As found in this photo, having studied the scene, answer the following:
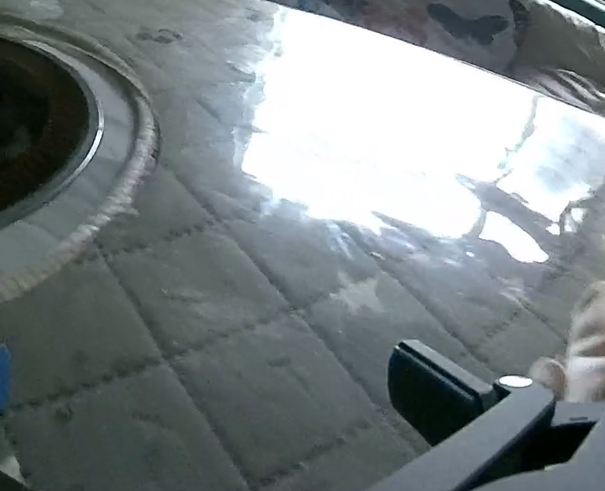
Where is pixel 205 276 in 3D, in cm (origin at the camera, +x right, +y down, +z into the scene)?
(-3.6, 1.2, 21.8)

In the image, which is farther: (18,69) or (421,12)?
(421,12)

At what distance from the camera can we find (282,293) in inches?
8.82

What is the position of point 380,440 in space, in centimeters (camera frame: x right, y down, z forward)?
(2.7, 6.3, 18.4)

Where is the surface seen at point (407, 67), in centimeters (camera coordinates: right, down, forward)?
(9.6, -15.4, 49.4)

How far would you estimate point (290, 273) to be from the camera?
0.768 feet

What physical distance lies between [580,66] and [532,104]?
4.715 ft

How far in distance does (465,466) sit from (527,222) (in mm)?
290

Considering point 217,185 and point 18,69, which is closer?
point 217,185

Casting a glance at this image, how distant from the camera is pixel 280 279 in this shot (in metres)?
0.229

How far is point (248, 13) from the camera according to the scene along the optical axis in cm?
48.3

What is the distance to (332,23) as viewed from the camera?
0.532 m

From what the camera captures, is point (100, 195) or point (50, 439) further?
point (100, 195)

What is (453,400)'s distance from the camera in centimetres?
10.5

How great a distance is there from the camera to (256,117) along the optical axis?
0.330 meters

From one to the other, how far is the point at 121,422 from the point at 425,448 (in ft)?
0.326

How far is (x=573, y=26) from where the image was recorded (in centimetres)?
169.1

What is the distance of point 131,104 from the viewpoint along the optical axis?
30.6 centimetres

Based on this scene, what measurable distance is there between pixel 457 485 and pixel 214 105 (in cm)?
29.2

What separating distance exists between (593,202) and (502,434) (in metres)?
0.371

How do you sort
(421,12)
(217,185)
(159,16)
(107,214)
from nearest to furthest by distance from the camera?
(107,214), (217,185), (159,16), (421,12)

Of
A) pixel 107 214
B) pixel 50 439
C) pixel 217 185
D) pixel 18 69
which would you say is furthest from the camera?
pixel 18 69

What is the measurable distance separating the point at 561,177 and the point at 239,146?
0.833ft
